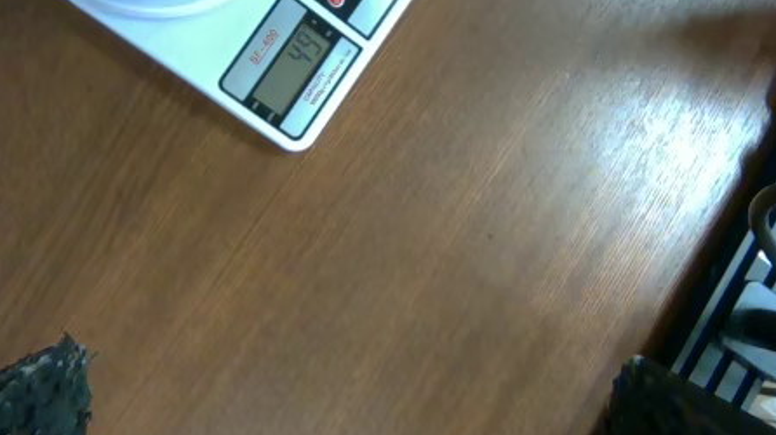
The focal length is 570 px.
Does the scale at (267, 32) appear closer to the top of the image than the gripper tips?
Yes.
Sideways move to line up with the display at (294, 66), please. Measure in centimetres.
Left 3.7 cm.
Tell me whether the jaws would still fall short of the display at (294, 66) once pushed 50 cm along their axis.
No.
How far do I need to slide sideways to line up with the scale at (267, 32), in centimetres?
Left 5.2 cm.
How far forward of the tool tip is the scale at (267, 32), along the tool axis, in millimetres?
Roughly 253 mm.
